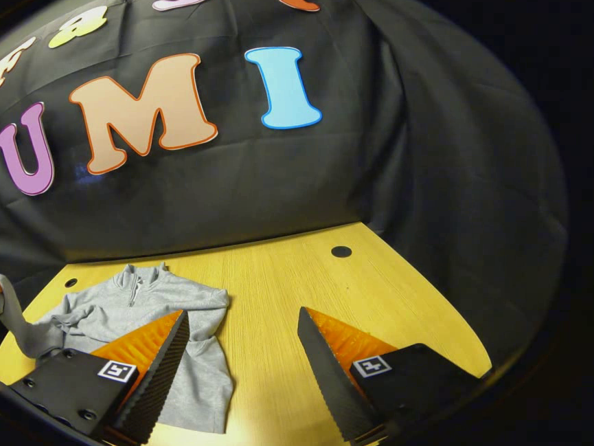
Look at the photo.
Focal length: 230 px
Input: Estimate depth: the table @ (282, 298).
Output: about 44.0 centimeters
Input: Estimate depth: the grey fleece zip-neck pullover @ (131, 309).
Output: about 35.2 centimeters
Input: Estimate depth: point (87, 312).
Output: about 30.4 centimeters
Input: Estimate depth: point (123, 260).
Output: about 56.3 centimeters
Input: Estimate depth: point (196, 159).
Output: about 49.9 centimeters
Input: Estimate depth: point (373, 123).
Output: about 59.9 centimeters
